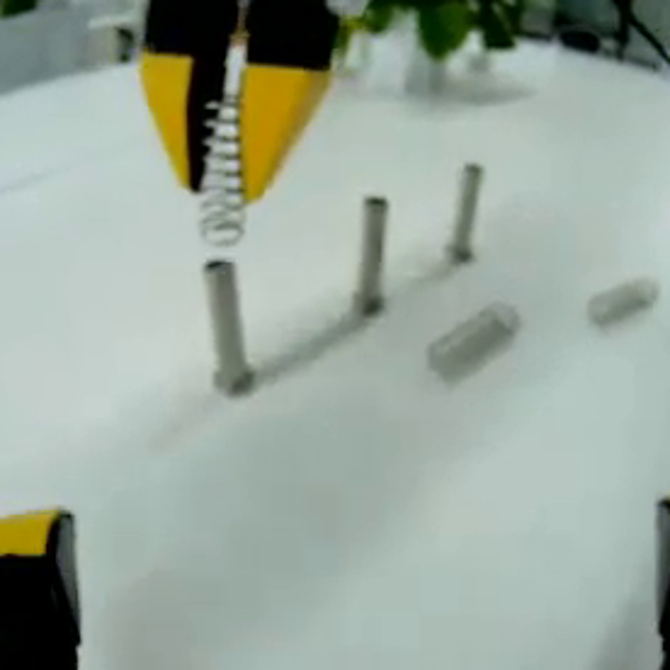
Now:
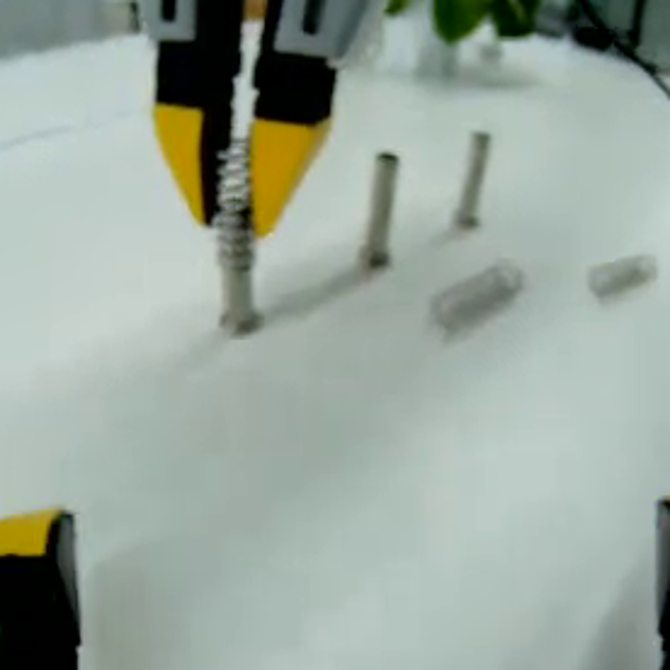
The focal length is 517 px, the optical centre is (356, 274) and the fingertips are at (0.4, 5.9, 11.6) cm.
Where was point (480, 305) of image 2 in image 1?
[478, 347]
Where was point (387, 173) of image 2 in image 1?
[376, 217]
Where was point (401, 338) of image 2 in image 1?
[398, 386]
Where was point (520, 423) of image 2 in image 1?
[521, 470]
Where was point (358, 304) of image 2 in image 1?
[352, 354]
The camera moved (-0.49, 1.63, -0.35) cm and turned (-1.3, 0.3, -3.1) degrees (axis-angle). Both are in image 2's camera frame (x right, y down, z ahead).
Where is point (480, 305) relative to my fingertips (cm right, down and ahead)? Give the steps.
Same point in image 1: (478, 347)
Lens distortion: small
Without the rotation = (478, 347) rotated by (1.3, -0.3, 3.1) degrees = (471, 341)
Parallax in y = 341 − 305 = 36 px
Pixels from centre = 341 − 274 = 67 px
Depth = (focal length × move down − pixels from centre × move ahead) / parallax = (517 × 1.63 − 67 × (-0.35)) / 36 = (842.71 − (-23.45)) / 36 = 866.16 / 36 = 24.1 cm
Right of the camera = (x − centre x) × depth / focal length = (480 − 356) × 24.1 / 517 = 5.8 cm
Down from the camera = (y − centre y) × depth / focal length = (305 − 274) × 24.1 / 517 = 1.4 cm
From the fingertips = (right, down, depth) − fingertips = (5.8, 1.4, 24.1) − (0.4, 5.9, 11.6) = (5.4, -4.5, 12.5) cm
Between the fingers? no
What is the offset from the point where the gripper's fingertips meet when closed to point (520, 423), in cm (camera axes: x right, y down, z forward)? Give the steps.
Same point in image 1: (521, 470)
Lens distortion: too large to triangulate
Depth by eye ≈ 18.1 cm
Right of the camera ≈ 6.1 cm
Down from the camera ≈ 5.6 cm
From the fingertips = (right, down, depth) − fingertips = (6.1, 5.6, 18.1) − (0.4, 5.9, 11.6) = (5.7, -0.3, 6.5) cm
Between the fingers? no
